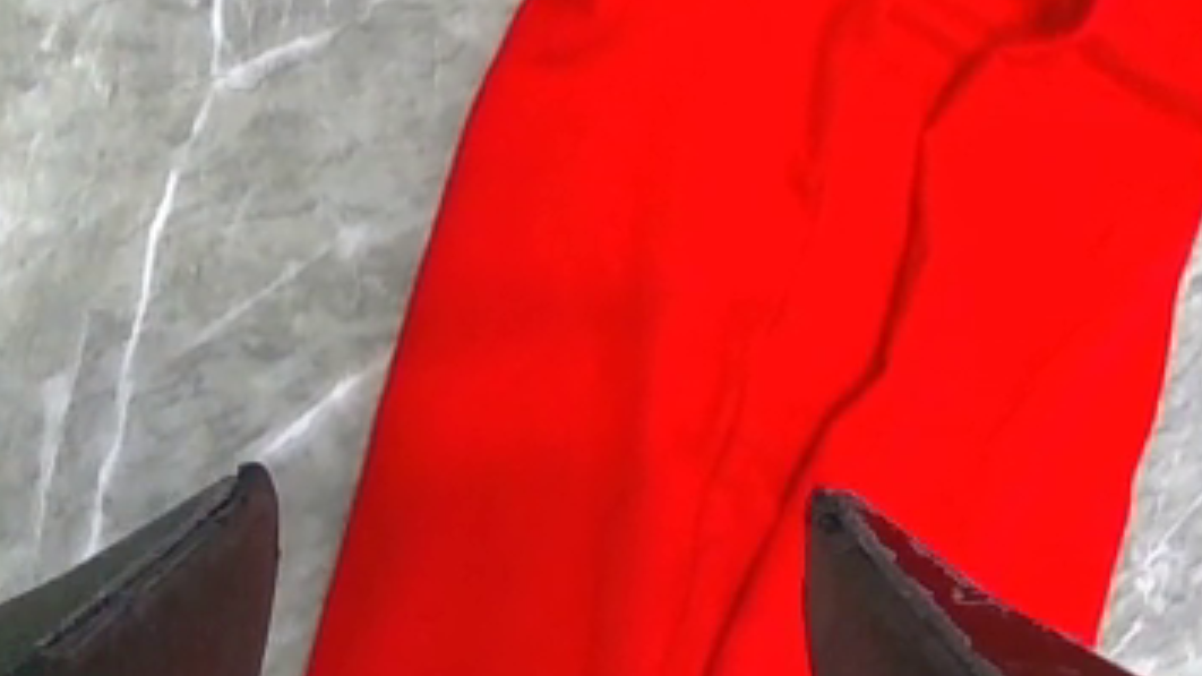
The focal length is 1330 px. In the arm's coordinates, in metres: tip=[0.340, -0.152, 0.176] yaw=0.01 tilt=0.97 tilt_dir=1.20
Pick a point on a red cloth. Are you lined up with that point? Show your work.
Red cloth: at (884, 73)
Going straight down, the gripper lands at: (216, 426)
Offset right in the picture ≈ 0.176 m
Offset up in the picture ≈ 0.093 m
Picture right, in the arm's axes = (cos(yaw), sin(yaw)) = (cos(0.01), sin(0.01)) = (1.000, 0.010)
Picture up, in the arm's axes = (-sin(yaw), cos(yaw)) = (-0.010, 1.000)
Move = offset right × picture right + offset up × picture up = 0.176 × (1.000, 0.010) + 0.093 × (-0.010, 1.000) = (0.175, 0.095) m
Goal = tip + move = (0.340, -0.152) + (0.175, 0.095) = (0.515, -0.057) m
Length of the move = √(0.175² + 0.095²) = 0.199 m
Lined up (within 0.02 m)? 0.199 ≥ 0.02, so no
